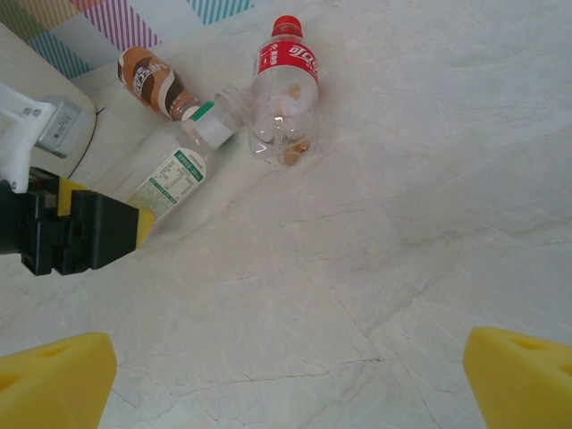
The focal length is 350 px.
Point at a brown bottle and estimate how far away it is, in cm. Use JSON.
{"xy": [147, 76], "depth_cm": 40.1}
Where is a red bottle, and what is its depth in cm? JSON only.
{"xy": [286, 85], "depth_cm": 29.3}
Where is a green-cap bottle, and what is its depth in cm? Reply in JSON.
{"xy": [172, 181], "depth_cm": 32.4}
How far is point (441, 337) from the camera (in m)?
0.217
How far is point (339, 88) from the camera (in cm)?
33.9
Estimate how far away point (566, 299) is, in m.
0.197
